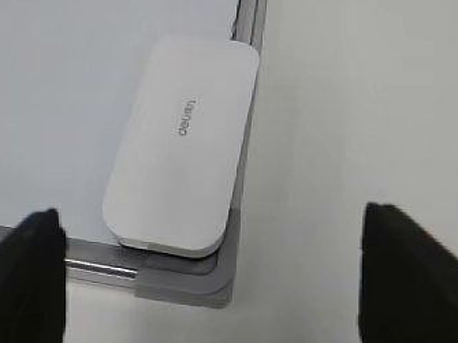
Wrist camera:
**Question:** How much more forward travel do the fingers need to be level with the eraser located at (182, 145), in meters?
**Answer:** Approximately 0.204m

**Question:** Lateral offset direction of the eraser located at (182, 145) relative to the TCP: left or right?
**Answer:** Left

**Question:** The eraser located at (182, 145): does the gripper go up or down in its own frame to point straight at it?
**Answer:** Down

